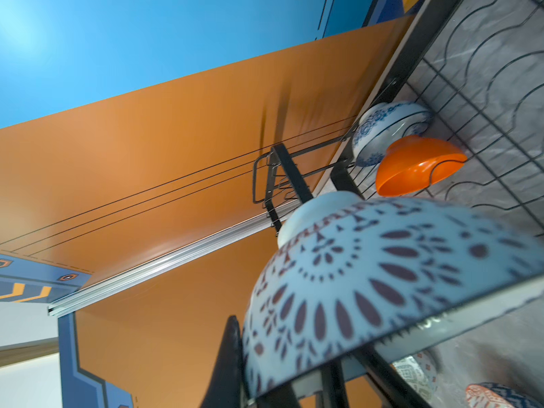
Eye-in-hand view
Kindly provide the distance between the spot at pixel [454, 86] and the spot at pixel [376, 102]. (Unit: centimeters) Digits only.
9.1
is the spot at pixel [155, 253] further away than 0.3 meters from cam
yes
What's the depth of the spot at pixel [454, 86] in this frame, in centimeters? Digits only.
32.0
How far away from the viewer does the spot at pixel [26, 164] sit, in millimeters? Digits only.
266
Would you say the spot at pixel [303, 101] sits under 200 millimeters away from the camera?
no
